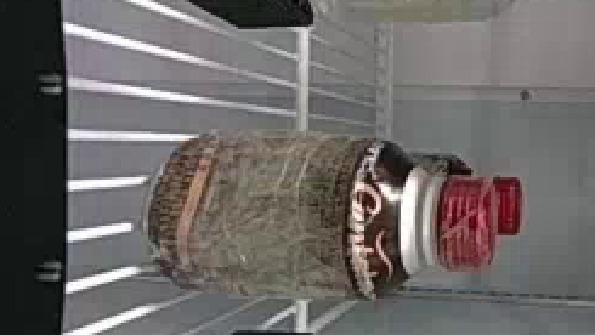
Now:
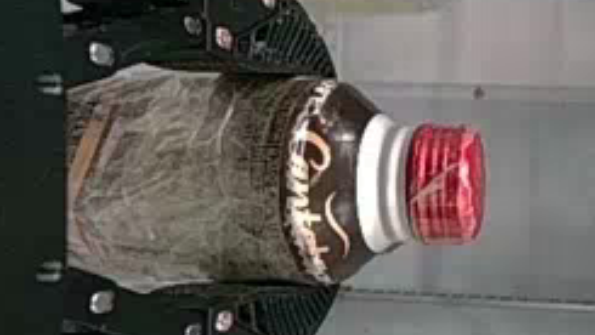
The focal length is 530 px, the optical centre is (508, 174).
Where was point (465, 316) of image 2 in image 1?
[517, 315]
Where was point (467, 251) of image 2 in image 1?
[513, 250]
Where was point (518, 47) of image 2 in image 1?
[565, 49]
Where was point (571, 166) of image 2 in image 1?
out of view
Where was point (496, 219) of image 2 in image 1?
[544, 219]
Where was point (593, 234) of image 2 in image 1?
out of view
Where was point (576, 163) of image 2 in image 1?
out of view
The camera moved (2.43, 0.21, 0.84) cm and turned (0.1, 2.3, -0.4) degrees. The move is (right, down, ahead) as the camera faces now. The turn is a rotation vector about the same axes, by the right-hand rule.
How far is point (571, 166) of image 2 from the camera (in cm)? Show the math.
Match in image 1: out of view, so can't triangulate
Estimated depth ≈ 47.5 cm
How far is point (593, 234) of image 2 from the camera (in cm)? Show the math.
Match in image 1: out of view, so can't triangulate
Estimated depth ≈ 47.5 cm
